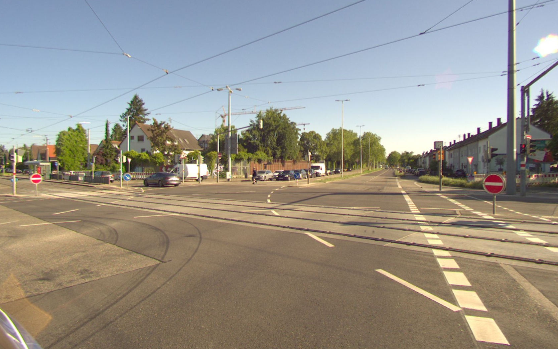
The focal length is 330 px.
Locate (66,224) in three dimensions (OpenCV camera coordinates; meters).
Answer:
(-6.29, 1.43, 9.85)

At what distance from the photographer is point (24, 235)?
8163mm

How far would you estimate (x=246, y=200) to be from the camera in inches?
690

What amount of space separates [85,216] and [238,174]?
151 ft

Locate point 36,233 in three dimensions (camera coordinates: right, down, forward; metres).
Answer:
(-6.09, 1.43, 8.36)

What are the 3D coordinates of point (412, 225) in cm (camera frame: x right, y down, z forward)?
(342, 127, 858)

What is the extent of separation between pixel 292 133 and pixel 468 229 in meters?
65.7

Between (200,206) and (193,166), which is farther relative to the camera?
(193,166)

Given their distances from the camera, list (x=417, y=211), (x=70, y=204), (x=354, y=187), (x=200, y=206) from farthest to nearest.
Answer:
(x=354, y=187)
(x=70, y=204)
(x=200, y=206)
(x=417, y=211)

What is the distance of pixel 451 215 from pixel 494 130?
58.1 m

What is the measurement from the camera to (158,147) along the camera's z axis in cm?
5772

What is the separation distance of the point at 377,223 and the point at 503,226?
117 inches

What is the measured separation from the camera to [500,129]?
54425 millimetres

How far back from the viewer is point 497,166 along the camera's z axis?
5465 centimetres

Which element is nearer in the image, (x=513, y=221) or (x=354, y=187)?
(x=513, y=221)

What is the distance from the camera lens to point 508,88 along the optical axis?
66.2 ft

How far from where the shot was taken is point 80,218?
11212 mm

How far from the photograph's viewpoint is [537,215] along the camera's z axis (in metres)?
10.1

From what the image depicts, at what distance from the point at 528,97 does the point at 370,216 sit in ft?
47.7

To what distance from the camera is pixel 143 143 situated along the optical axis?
72.1 m

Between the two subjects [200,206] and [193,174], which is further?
[193,174]

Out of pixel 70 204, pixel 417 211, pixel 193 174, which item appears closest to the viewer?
pixel 417 211

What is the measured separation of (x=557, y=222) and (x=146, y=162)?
5292cm
